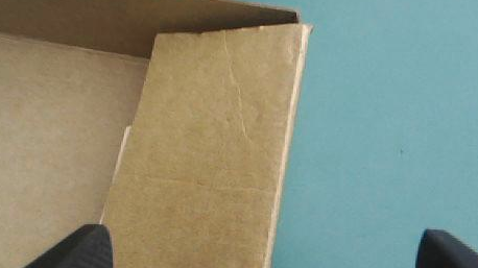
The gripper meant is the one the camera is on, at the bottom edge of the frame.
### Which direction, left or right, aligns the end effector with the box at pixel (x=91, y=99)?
left

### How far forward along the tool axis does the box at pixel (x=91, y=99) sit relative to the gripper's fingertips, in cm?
24.0

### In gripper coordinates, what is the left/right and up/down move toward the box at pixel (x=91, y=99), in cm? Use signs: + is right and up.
(-11.8, -3.5)

